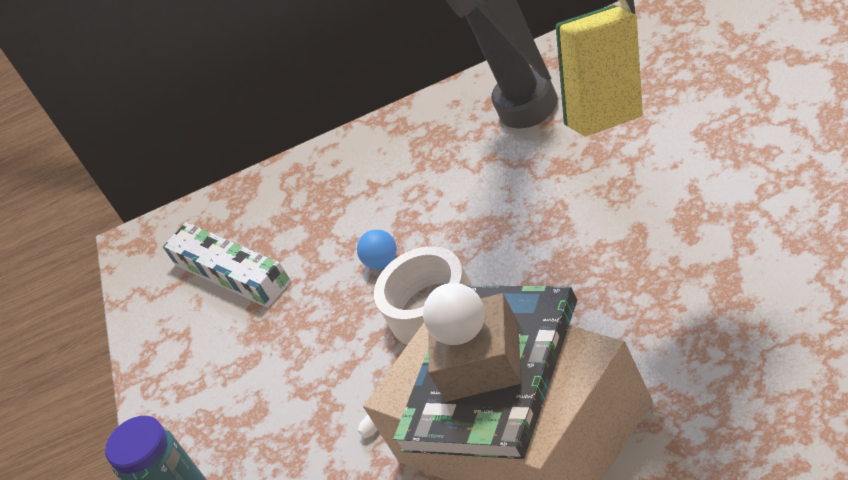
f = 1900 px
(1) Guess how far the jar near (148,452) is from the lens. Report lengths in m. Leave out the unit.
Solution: 1.84
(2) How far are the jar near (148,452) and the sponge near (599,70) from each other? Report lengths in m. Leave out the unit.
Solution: 0.57
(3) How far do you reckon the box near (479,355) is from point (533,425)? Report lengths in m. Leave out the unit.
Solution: 0.08
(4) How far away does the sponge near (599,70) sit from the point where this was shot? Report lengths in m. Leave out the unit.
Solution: 1.75
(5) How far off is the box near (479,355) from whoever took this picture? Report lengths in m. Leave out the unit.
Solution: 1.74
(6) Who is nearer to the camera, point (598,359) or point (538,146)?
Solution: point (598,359)
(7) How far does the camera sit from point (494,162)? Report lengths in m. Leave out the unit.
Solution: 2.16
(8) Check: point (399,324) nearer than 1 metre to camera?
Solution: no
